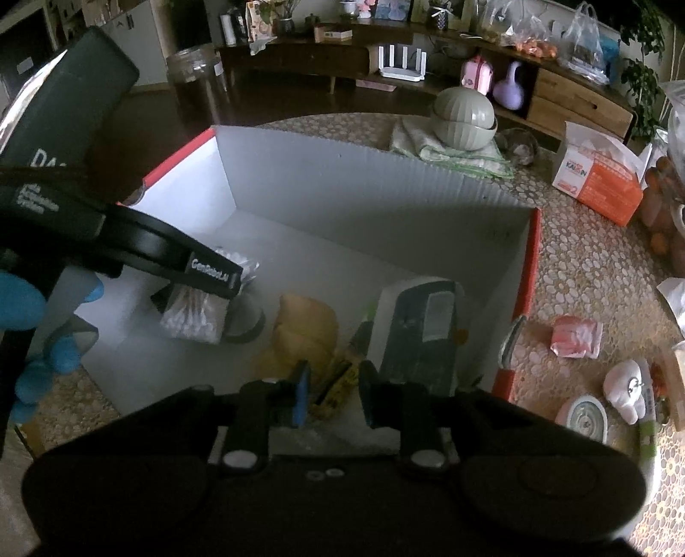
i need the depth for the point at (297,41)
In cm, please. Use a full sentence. The photo places the point at (297,41) at a depth of 142.6 cm.
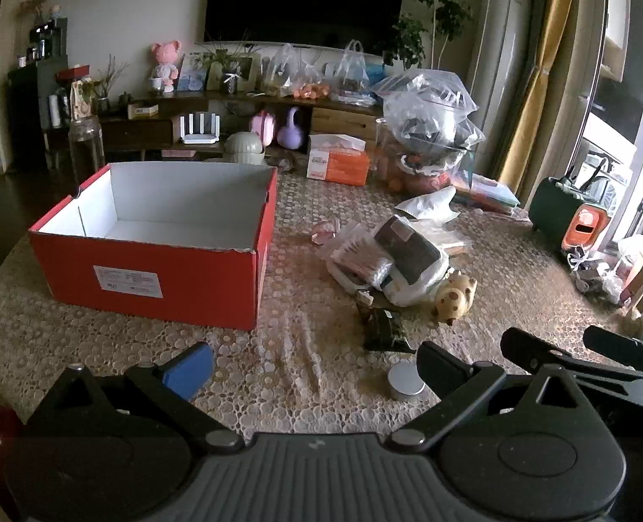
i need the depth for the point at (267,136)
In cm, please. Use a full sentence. The photo places the point at (267,136) at a depth of 174.5 cm.
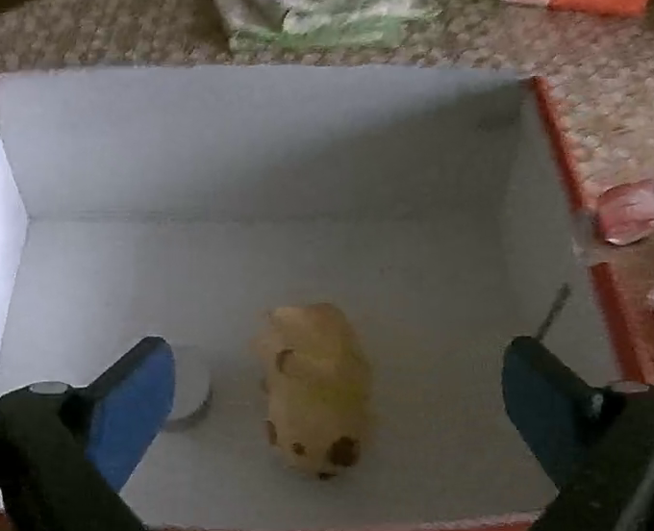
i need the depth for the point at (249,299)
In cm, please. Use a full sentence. The photo places the point at (249,299) at a depth of 37.2 cm.
